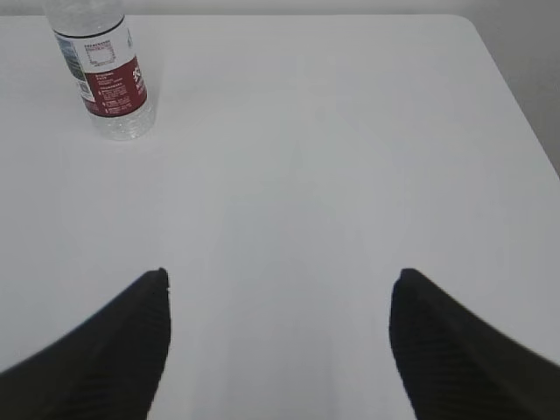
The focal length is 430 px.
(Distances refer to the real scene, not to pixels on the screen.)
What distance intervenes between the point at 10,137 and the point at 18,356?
25.3 cm

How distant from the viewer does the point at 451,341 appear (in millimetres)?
84

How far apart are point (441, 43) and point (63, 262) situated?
0.534 meters

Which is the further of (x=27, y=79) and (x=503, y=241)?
(x=27, y=79)

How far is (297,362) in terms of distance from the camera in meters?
0.313

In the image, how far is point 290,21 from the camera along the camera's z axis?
2.039 feet

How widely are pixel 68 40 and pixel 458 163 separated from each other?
15.28 inches

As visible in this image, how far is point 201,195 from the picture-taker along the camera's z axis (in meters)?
0.415

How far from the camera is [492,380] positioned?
0.070 m

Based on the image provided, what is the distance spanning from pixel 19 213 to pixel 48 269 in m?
0.076

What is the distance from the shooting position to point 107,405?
0.259 feet

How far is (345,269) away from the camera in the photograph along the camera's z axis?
0.364m

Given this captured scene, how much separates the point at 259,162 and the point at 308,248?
11.6cm

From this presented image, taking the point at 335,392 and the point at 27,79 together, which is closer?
the point at 335,392

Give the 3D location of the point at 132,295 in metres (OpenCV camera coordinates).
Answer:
(-0.034, 0.023, 0.099)

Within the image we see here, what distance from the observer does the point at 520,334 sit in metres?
0.331

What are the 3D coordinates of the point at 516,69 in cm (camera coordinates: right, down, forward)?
(38.6, -20.5, 71.1)

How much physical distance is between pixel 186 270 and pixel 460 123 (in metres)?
0.342

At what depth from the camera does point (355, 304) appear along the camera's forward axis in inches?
13.53

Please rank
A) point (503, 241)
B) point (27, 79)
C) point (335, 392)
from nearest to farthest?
1. point (335, 392)
2. point (503, 241)
3. point (27, 79)

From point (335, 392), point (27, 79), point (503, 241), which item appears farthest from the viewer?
point (27, 79)

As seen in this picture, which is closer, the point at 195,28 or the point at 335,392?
the point at 335,392

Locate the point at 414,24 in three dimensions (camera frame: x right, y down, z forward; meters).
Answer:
(0.191, -0.246, 0.623)
